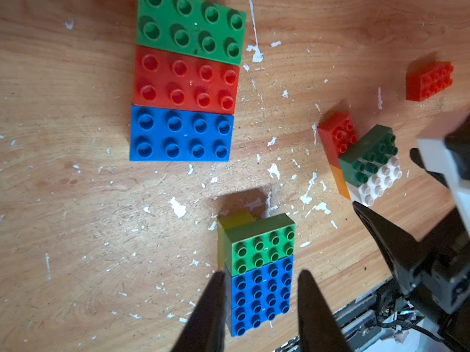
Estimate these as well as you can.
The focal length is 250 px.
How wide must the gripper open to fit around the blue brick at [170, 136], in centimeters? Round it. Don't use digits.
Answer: Three centimetres
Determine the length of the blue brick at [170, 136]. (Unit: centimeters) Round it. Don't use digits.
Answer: Six centimetres
